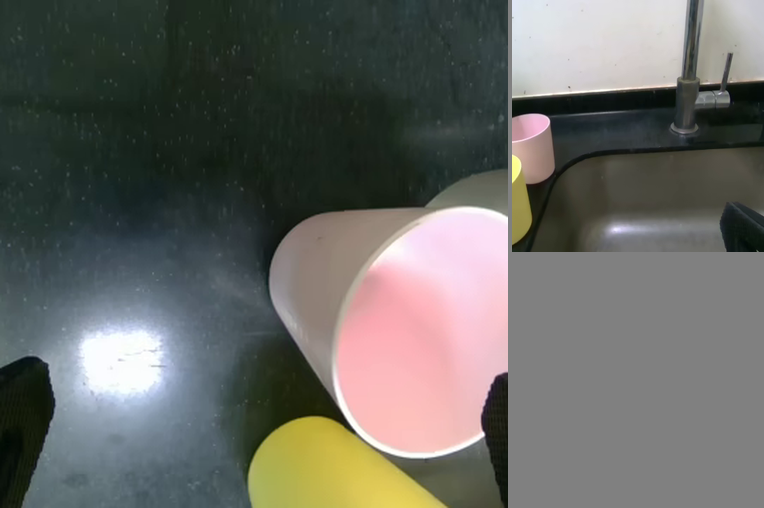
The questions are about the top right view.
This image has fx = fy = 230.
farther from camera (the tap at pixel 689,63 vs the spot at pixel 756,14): the spot at pixel 756,14
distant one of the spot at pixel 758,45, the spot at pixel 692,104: the spot at pixel 758,45
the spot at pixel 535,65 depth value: 18 inches
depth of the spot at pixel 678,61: 19 inches
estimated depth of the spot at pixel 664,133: 17 inches
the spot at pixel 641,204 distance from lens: 17 inches
